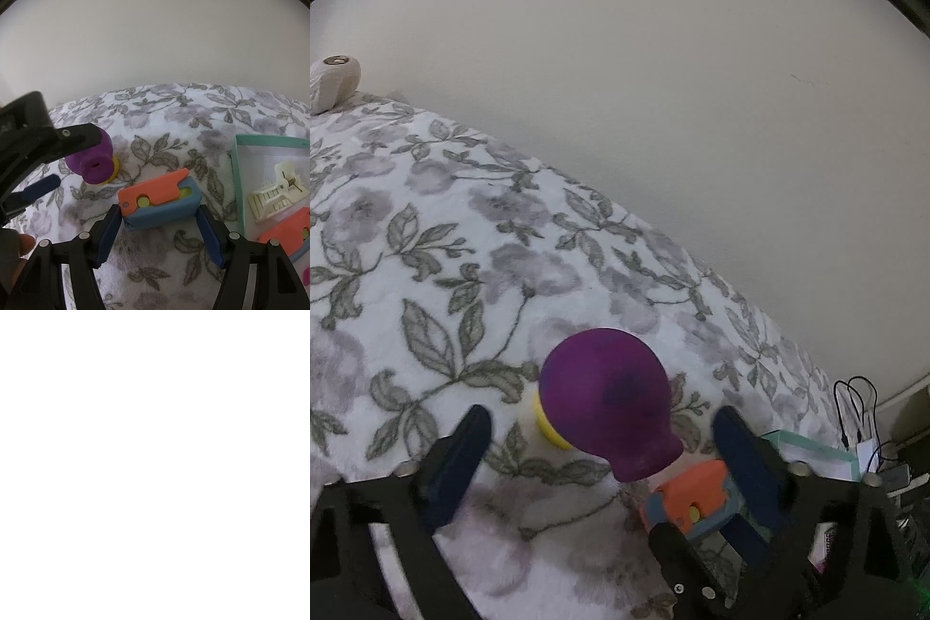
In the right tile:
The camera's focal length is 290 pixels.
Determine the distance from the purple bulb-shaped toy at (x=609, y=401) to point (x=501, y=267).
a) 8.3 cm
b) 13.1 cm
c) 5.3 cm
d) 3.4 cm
b
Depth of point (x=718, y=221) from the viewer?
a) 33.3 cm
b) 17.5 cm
a
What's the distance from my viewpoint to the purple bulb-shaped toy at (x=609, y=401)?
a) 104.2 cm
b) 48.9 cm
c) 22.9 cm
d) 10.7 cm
d
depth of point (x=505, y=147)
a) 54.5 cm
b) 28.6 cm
b
